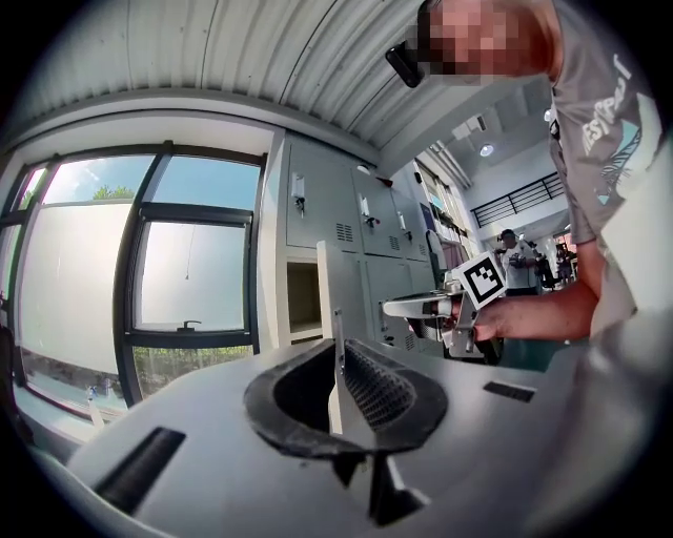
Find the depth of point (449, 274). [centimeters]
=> That's 24.6cm.
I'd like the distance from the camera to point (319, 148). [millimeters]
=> The depth is 1276mm.
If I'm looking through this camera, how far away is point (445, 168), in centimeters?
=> About 428.1cm.
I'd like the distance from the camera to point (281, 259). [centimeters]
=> It's about 39.9cm away.
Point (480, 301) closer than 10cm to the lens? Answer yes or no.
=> no
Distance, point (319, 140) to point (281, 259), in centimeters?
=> ~150.6cm
